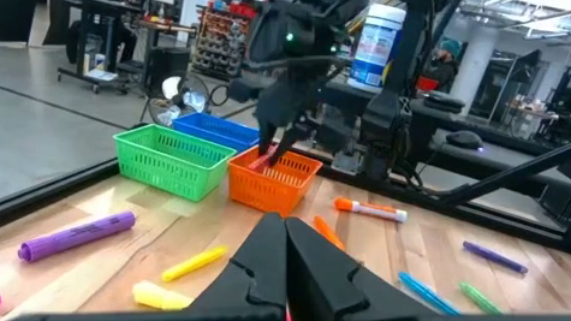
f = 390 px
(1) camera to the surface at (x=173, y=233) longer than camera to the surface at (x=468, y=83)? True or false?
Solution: False.
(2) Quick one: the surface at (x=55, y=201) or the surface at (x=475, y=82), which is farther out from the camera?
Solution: The surface at (x=475, y=82) is deeper.
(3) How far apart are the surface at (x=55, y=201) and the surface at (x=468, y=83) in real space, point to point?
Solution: It comes to 3.18 meters.
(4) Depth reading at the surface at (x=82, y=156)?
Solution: I'd say 1.92 meters.
